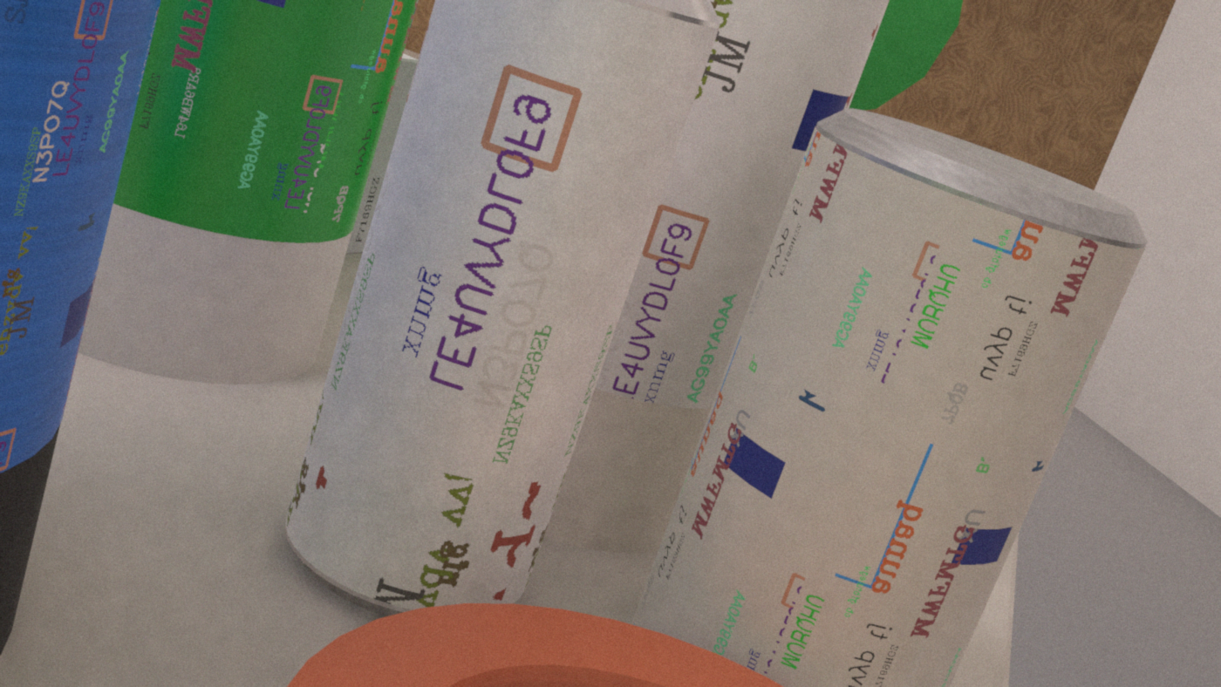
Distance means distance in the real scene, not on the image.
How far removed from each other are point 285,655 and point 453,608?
0.037m

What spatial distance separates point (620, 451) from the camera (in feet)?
1.138

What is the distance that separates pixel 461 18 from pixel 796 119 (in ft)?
0.316

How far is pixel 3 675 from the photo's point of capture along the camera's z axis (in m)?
0.236

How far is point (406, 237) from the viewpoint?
0.273 m

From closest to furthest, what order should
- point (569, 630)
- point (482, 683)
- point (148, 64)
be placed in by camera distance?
point (482, 683), point (569, 630), point (148, 64)

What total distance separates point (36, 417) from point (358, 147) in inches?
6.82

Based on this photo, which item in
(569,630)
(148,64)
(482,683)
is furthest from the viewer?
(148,64)

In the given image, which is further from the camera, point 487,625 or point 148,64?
point 148,64

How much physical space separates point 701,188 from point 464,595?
105 mm

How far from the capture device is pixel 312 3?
1.139 feet

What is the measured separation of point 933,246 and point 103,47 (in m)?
0.139

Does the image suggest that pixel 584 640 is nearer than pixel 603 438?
Yes

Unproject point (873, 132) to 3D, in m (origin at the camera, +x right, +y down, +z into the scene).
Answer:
(0.048, -0.038, 0.264)

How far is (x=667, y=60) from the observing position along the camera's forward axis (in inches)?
10.39

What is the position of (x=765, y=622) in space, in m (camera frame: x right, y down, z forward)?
(0.029, 0.053, 0.276)

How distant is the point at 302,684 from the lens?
217mm

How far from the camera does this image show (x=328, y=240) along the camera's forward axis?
15.12 inches

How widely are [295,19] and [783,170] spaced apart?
12.1cm

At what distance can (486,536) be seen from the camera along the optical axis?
28.7cm

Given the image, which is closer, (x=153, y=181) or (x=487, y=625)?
(x=487, y=625)

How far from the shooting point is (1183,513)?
11.538 ft

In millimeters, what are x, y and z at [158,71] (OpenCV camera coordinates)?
(-107, -64, 345)
